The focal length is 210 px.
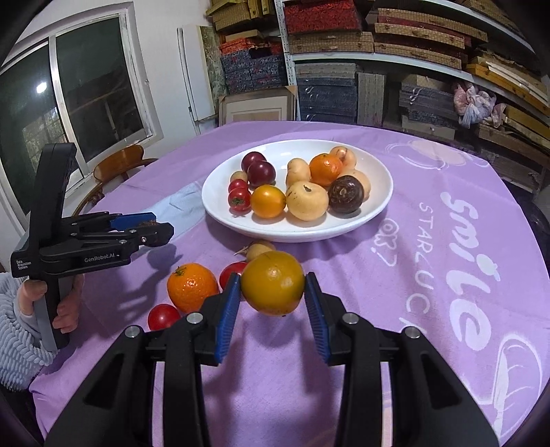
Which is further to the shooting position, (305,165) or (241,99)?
(241,99)

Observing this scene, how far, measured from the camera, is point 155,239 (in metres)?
0.185

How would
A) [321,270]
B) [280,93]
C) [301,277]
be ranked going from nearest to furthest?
[301,277], [321,270], [280,93]

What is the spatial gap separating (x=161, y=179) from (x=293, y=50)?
3.992 ft

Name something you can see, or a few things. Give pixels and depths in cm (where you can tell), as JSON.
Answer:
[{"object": "small red tomato", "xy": [163, 316], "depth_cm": 14.7}, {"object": "small brown fruit", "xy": [260, 249]}, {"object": "yellow-orange fruit", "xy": [272, 283], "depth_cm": 10.7}, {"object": "mandarin", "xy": [193, 287], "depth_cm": 15.8}, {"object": "white oval dish", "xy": [375, 206]}]

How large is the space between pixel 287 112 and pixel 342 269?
130.2 centimetres

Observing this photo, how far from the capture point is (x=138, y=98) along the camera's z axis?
1023 mm

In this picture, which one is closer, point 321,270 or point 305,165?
point 321,270

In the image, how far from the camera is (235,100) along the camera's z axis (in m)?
1.360

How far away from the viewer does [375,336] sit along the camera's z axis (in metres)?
0.062

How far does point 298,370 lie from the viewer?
12.7 centimetres

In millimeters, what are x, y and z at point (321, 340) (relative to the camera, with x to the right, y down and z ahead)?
(20, 45, 73)

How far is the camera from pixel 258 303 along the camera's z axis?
0.352 feet

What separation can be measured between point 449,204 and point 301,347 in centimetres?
28.8

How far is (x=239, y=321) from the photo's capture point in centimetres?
16.6

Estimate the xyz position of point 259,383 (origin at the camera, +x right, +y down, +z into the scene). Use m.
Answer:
(-0.009, 0.114, 0.122)

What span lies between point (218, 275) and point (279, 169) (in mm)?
219

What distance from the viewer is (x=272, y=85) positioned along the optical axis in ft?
4.220
